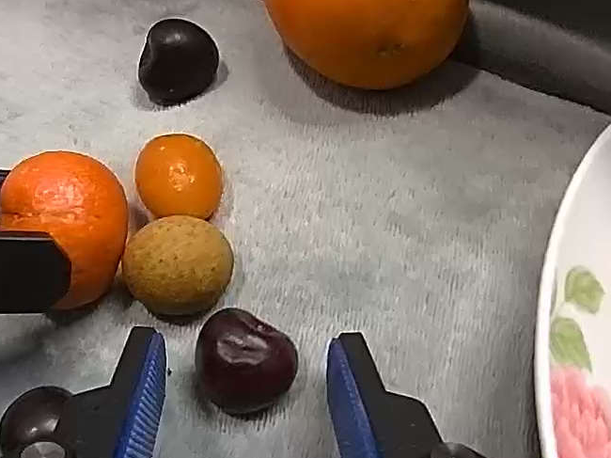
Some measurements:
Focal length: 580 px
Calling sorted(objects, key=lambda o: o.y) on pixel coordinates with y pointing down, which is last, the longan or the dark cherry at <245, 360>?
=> The dark cherry
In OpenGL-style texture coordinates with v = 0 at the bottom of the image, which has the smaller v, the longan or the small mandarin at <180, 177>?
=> The longan
